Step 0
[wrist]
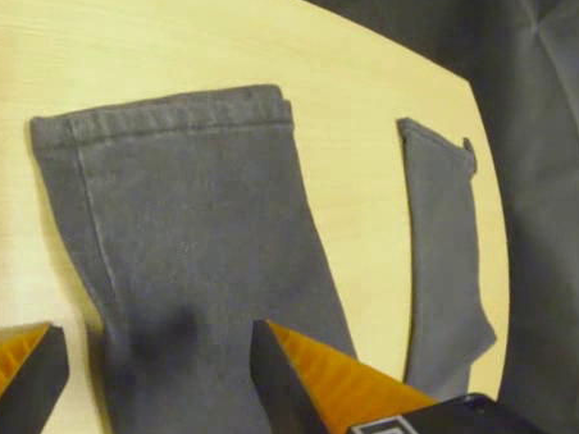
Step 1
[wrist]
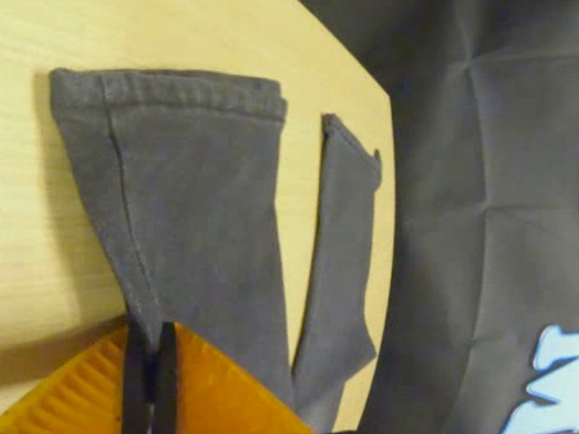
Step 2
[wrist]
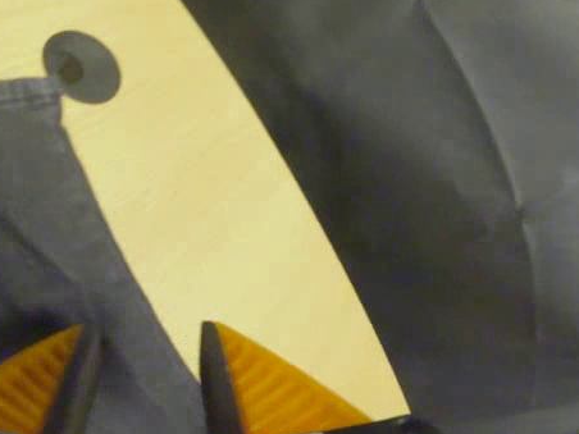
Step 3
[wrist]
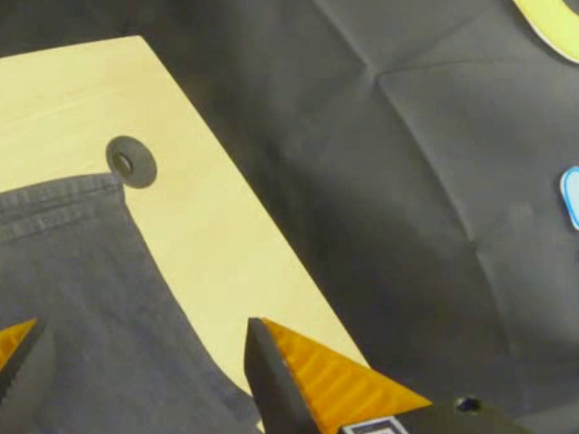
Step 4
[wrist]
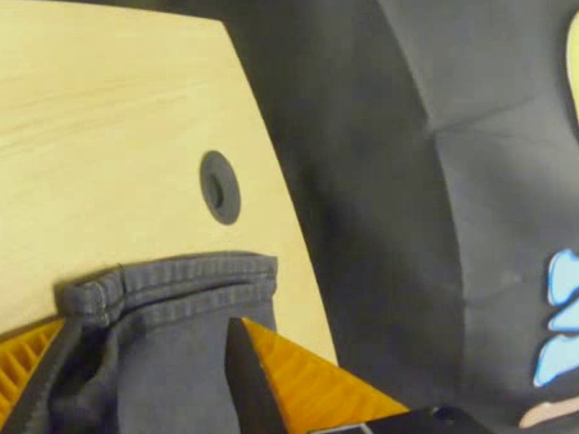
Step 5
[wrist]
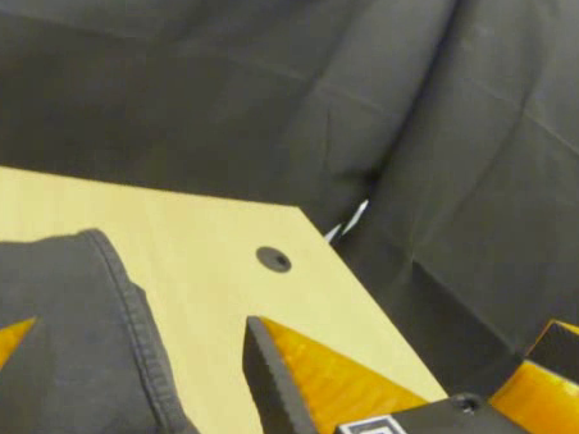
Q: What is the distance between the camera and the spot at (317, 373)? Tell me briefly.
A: Estimated at 11.6 cm.
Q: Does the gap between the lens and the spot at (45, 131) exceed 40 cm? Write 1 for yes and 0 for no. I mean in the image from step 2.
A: 0
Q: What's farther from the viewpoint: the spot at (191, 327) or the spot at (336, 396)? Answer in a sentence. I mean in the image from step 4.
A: It would be the spot at (191, 327).
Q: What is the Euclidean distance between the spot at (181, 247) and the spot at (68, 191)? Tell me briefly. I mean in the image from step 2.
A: Approximately 7.7 cm.
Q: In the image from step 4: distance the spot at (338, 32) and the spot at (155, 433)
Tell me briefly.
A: Close to 60.8 cm.
